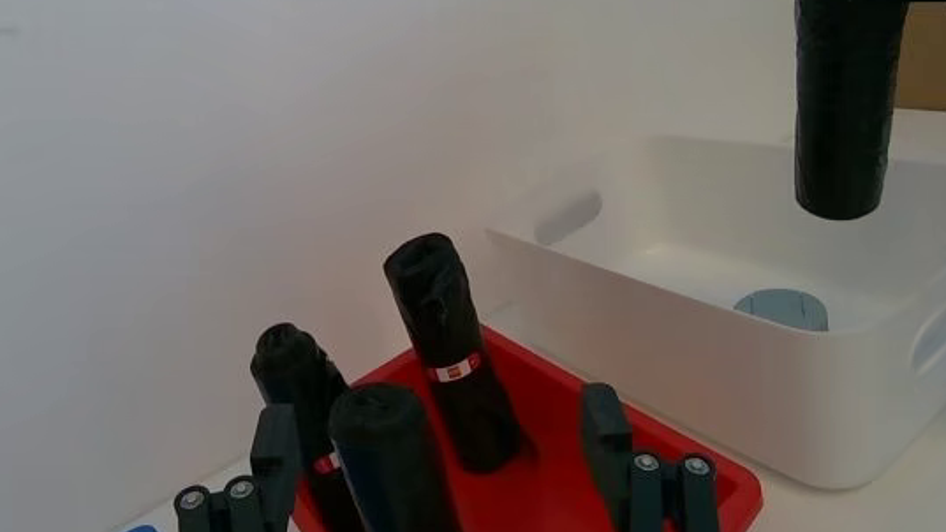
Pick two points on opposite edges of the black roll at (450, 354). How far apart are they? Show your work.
True span ≈ 3.9 cm
Endpoints: (424, 365), (483, 342)
Apparent span = √((483 − 424)² + (365 − 342)²) = 63 px
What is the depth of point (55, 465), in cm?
46.9
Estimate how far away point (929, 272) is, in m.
0.45
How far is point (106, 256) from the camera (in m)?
0.46
